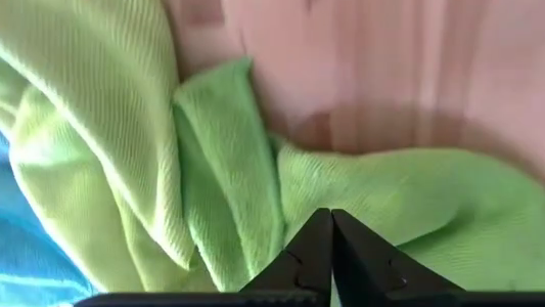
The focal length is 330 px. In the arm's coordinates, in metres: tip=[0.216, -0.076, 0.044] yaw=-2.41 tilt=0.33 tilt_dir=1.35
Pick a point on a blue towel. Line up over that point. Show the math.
Blue towel: at (31, 281)
Where the gripper would land: (352, 171)
Gap right in the picture ≈ -0.239 m
Gap up in the picture ≈ -0.130 m
Picture right, in the arm's axes = (cos(yaw), sin(yaw)) = (cos(-2.41), sin(-2.41)) = (-0.744, -0.668)
Picture up, in the arm's axes = (-sin(yaw), cos(yaw)) = (0.668, -0.744)
Move = gap right * picture right + gap up * picture up = -0.239 * (-0.744, -0.668) + (-0.130) * (0.668, -0.744) = (0.091, 0.256) m
New position = tip + move = (0.216, -0.076) + (0.091, 0.256) = (0.307, 0.180) m
Distance to move = sqrt(0.091^2 + 0.256^2) = 0.272 m
Lined up before the move (within 0.02 m)? 0.272 >= 0.02, so no
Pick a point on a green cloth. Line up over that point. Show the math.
Green cloth: at (172, 199)
Where the gripper would land: (352, 171)
Gap right in the picture ≈ -0.082 m
Gap up in the picture ≈ -0.020 m
Picture right, in the arm's axes = (cos(yaw), sin(yaw)) = (cos(-2.41), sin(-2.41)) = (-0.744, -0.668)
Picture up, in the arm's axes = (-sin(yaw), cos(yaw)) = (0.668, -0.744)
Move = gap right * picture right + gap up * picture up = -0.082 * (-0.744, -0.668) + (-0.020) * (0.668, -0.744) = (0.048, 0.070) m
New position = tip + move = (0.216, -0.076) + (0.048, 0.070) = (0.264, -0.006) m
Distance to move = sqrt(0.048^2 + 0.070^2) = 0.085 m
Lined up before the move (within 0.02 m)? 0.085 >= 0.02, so no
